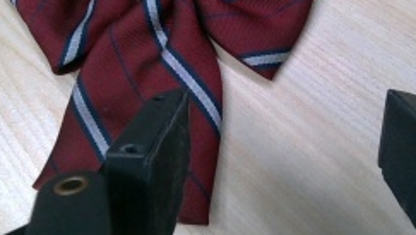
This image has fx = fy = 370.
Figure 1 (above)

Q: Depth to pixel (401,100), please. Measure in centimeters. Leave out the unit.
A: 8.3
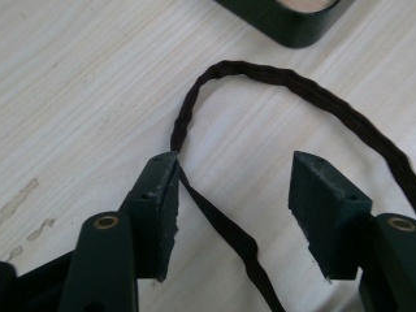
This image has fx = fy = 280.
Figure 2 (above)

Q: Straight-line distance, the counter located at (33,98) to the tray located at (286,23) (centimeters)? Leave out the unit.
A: 16.5
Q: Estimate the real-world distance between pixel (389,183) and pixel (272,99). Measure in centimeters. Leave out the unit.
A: 7.9
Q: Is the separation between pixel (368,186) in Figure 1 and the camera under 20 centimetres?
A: Yes.
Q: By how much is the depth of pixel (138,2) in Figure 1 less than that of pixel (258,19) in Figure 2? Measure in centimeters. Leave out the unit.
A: 2.4
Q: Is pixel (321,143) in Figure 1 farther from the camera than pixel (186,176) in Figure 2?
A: No.
